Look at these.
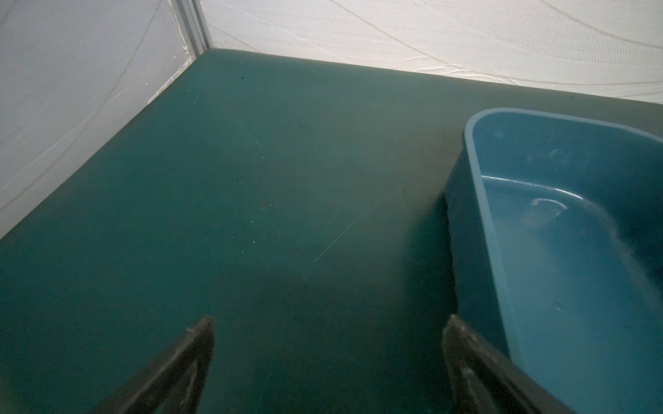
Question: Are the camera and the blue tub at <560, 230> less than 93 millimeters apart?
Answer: no

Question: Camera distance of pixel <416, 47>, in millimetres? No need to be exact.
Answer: 355

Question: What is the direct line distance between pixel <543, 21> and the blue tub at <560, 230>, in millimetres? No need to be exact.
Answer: 284

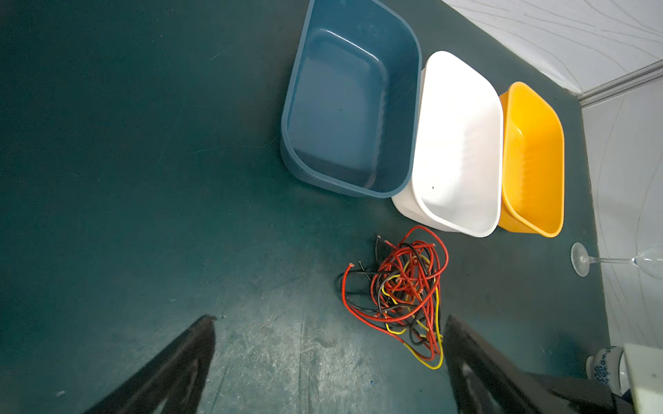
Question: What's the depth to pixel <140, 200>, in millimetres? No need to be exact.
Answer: 228

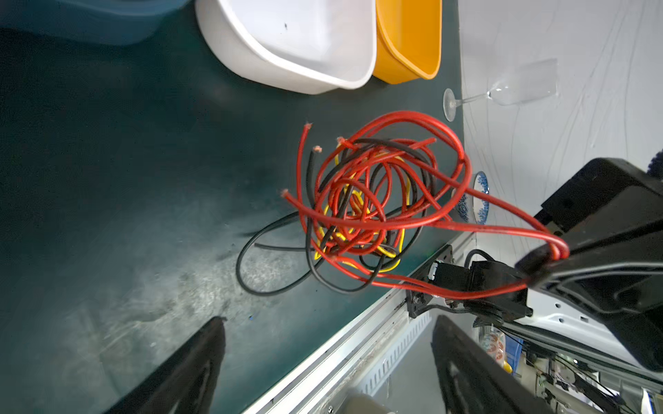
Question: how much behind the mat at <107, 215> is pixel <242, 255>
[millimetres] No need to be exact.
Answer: 61

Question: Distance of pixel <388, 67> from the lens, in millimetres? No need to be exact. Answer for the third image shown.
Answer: 298

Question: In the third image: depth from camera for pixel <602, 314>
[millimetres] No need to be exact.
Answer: 129

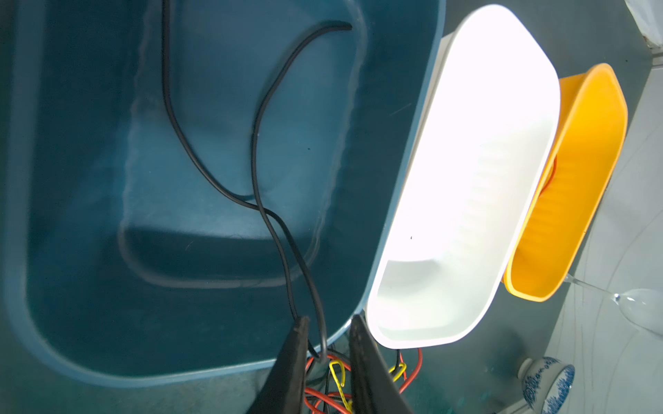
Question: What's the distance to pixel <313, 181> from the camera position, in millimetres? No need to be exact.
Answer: 189

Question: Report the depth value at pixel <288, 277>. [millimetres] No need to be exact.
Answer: 192

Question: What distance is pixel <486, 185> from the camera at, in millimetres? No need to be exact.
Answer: 255

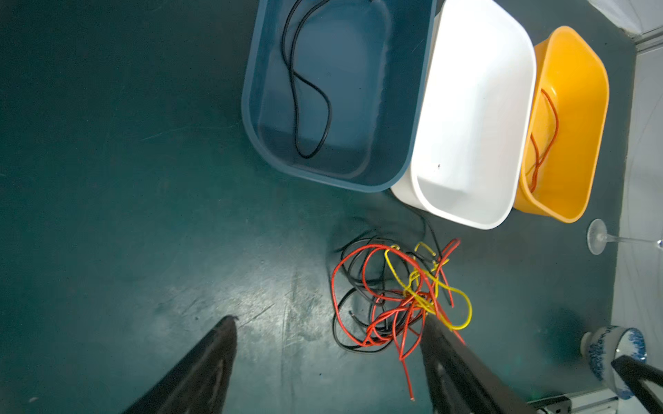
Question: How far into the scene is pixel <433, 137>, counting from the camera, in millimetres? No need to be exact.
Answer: 322

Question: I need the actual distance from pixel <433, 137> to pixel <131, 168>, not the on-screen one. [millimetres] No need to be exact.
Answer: 346

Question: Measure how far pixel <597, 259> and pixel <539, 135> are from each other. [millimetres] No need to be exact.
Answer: 300

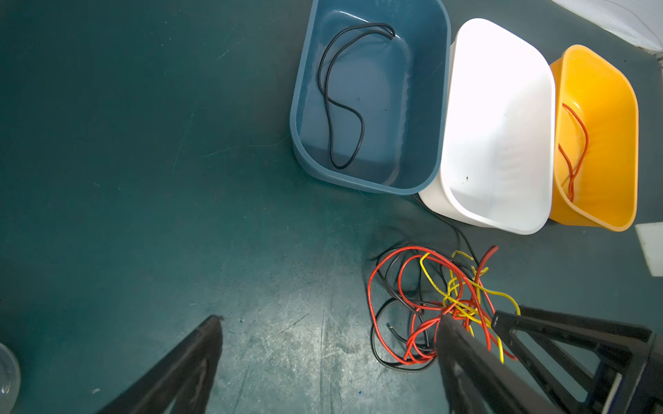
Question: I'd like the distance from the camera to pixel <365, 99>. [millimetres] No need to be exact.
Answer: 305

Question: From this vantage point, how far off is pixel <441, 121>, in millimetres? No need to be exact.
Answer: 254

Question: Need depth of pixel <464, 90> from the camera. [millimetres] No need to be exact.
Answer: 353

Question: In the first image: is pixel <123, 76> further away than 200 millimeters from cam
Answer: yes

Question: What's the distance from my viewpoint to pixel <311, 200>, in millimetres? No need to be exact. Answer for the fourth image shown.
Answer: 191

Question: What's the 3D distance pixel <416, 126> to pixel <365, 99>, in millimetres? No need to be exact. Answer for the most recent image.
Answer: 73

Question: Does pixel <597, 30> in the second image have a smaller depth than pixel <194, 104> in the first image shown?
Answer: no

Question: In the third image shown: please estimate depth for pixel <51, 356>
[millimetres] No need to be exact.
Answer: 137

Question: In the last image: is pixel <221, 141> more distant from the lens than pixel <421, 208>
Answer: no

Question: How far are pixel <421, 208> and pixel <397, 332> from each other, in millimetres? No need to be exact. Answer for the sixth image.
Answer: 149

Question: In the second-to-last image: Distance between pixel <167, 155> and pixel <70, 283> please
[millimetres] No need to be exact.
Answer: 126

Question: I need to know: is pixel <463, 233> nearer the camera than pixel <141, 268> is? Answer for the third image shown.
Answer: no

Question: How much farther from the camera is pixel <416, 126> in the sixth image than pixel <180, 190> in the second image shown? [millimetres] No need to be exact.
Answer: 50

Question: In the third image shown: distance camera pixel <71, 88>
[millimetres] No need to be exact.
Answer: 140

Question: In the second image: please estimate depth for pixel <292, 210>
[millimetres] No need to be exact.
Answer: 285

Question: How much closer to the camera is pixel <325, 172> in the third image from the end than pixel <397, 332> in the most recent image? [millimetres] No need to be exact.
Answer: 89

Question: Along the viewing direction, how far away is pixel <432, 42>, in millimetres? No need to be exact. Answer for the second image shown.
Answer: 441

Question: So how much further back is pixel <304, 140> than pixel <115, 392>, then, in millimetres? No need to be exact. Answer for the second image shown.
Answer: 240

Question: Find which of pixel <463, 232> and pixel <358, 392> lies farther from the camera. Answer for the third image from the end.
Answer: pixel <463, 232>

